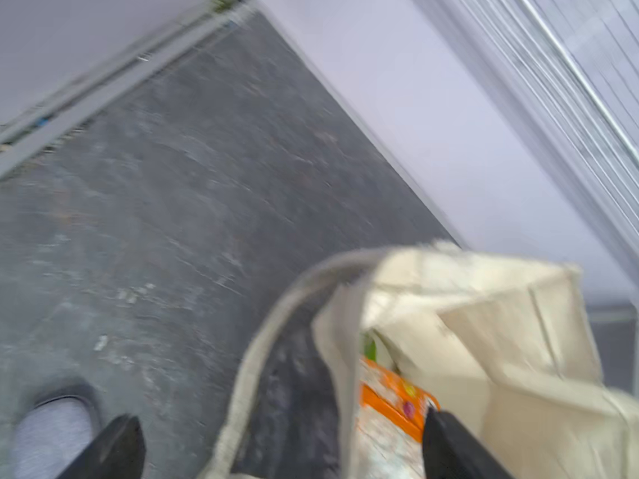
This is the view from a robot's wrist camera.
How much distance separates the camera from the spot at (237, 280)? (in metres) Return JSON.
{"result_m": 0.446}
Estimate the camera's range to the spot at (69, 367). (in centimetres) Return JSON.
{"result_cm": 32.9}
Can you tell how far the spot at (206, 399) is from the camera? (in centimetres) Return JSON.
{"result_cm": 39.3}
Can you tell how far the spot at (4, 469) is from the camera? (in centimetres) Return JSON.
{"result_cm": 28.7}
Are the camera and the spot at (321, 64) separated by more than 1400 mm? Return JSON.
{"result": false}
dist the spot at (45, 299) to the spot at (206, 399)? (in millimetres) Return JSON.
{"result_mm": 184}
